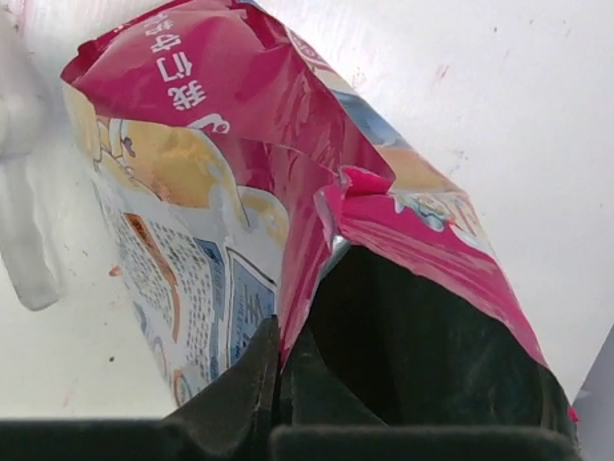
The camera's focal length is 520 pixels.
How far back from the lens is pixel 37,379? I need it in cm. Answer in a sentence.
Looking through the camera, pixel 37,379 is about 41.2 cm away.
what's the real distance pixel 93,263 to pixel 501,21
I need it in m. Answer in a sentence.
The distance separating pixel 93,263 and pixel 501,21 is roughly 0.400 m.
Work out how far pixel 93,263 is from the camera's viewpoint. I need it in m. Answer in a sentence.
In camera coordinates, pixel 93,263 has a depth of 0.401 m.
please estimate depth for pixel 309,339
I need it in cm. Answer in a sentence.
Pixel 309,339 appears at a camera distance of 12.3 cm.
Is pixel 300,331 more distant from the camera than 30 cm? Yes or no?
No.
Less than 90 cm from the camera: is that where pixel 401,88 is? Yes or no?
Yes.
